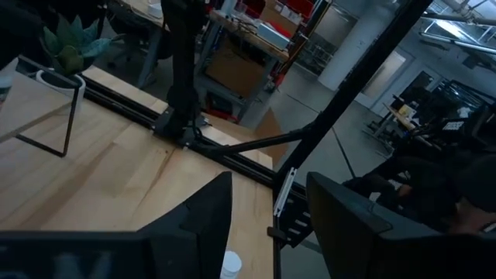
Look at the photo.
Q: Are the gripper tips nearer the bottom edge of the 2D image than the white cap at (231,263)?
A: No.
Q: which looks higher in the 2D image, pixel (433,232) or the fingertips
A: In the 2D image, the fingertips appear higher than pixel (433,232).
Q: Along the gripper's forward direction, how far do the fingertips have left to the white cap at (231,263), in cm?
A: 24.3cm forward.
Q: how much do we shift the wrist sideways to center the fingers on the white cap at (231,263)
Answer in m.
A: For the white cap at (231,263): 0.043m to the left.
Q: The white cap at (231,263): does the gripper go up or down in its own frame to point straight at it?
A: To aim directly at the white cap at (231,263), the end effector must shift, in its own frame, down.
